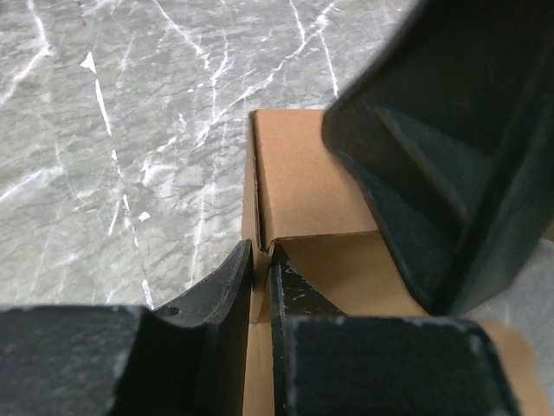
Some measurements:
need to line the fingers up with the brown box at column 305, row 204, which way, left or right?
Right, I think.
